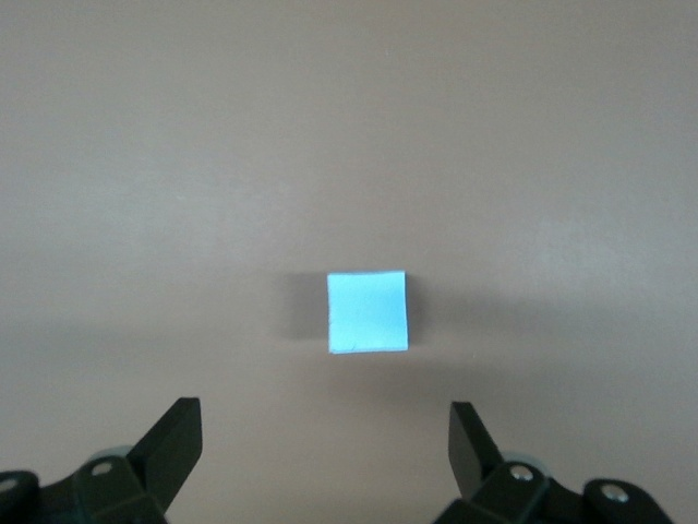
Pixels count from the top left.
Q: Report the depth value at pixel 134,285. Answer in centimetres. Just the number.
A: 36.2
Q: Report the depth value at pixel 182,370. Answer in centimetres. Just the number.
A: 36.4
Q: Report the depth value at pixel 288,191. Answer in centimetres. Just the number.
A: 36.8
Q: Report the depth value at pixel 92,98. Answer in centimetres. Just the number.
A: 36.0
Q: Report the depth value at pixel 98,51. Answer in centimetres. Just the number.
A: 36.0
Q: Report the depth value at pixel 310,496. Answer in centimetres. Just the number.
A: 36.9
